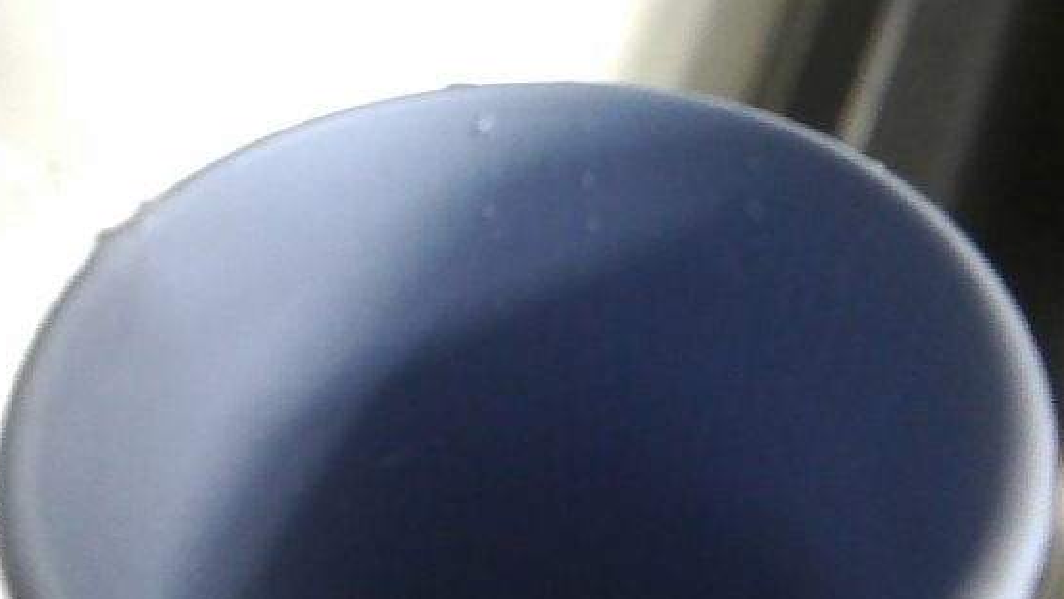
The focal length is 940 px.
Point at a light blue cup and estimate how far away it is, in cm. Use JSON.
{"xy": [525, 438], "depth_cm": 12.8}
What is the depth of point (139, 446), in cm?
8.9
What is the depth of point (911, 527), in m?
0.09
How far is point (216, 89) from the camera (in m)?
0.34
